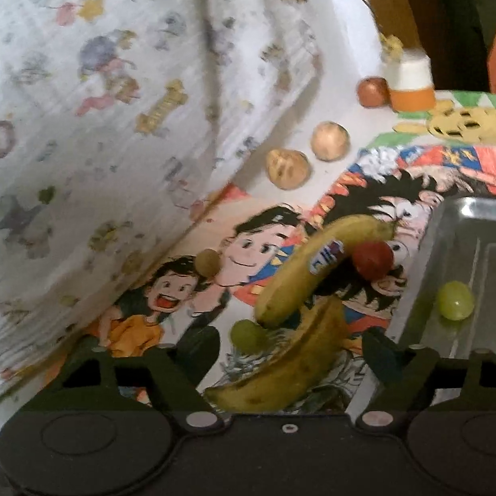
If this scene were split into depth-ordered layers for compositing, would the layer for the brownish-yellow round fruit @ (330, 138) sit below the layer for the tray banana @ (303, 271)?
Answer:
yes
If a horizontal line sweeps up the photo from its bottom edge, which would it touch first, the brownish-yellow round fruit @ (330, 138) or the tray banana?
Answer:
the tray banana
